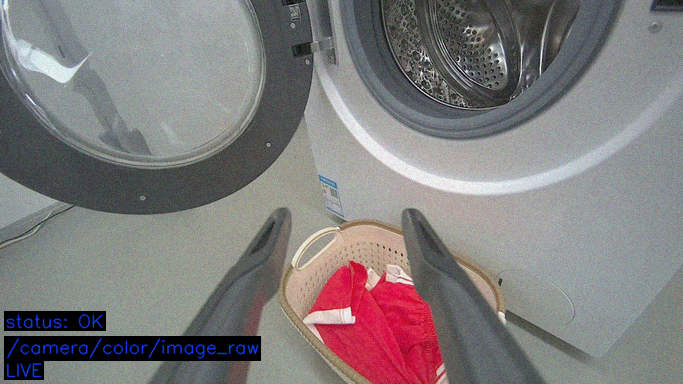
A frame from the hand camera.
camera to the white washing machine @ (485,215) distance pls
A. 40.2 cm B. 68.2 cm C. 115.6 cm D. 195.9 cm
A. 40.2 cm
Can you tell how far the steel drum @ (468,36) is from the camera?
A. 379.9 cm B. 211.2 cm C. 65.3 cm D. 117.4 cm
C. 65.3 cm
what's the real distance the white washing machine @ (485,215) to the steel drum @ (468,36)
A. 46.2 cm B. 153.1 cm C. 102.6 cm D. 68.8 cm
A. 46.2 cm
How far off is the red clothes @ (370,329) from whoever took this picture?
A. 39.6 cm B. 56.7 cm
A. 39.6 cm
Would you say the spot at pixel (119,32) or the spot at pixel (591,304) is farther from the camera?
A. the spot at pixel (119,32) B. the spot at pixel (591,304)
B. the spot at pixel (591,304)
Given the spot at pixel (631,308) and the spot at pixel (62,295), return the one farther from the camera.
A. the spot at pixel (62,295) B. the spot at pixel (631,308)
A. the spot at pixel (62,295)
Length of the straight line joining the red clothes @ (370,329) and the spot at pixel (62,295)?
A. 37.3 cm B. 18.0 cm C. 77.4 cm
C. 77.4 cm
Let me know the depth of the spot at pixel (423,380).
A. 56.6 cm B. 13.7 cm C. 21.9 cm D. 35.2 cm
D. 35.2 cm
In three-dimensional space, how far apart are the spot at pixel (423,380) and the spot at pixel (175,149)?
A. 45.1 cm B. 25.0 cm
A. 45.1 cm
